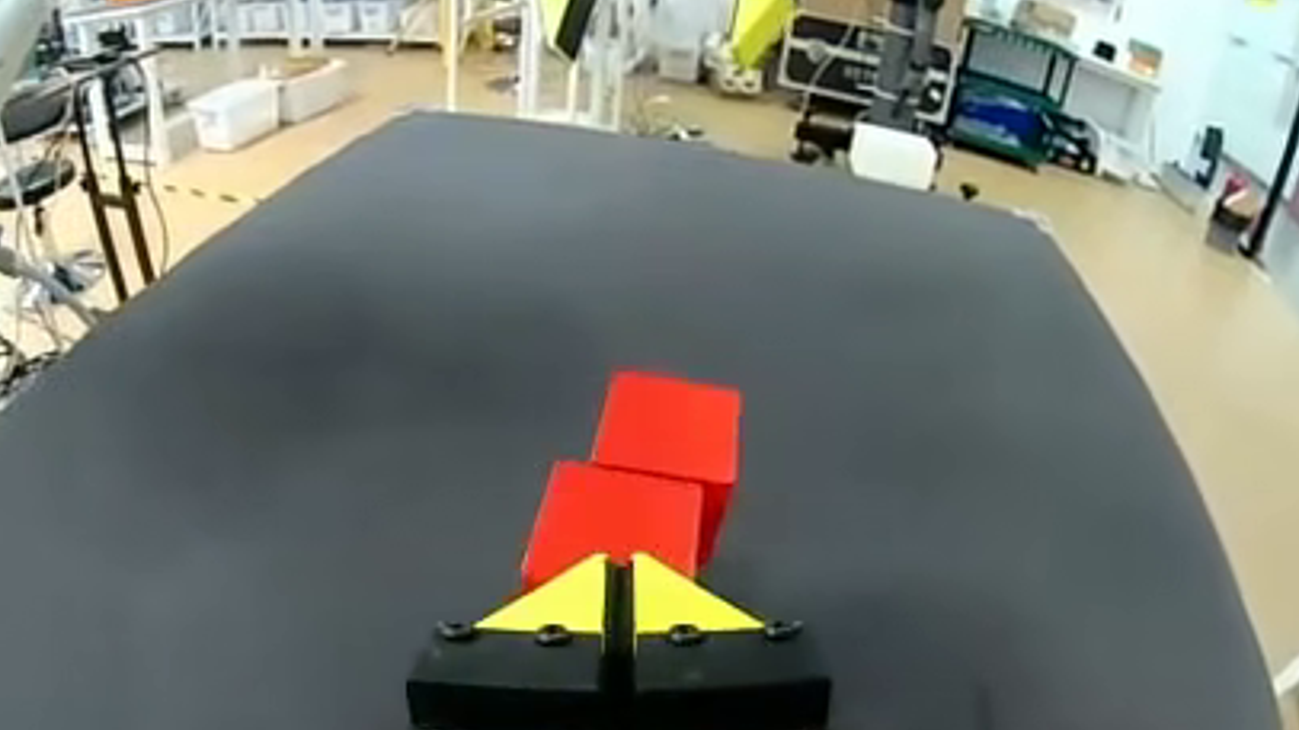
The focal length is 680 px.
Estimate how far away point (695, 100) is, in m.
3.579
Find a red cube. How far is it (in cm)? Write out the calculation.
Pixel: (670, 427)
Edges: (597, 442), (733, 479)
Size in pixels = √((733 − 597)² + (479 − 442)²) = 141 px
True size ≈ 3.0 cm
Depth = focal length × true size / size in pixels = 680 × 3.0 / 141 = 14.5 cm
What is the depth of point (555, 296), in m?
0.401
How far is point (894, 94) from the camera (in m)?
2.315
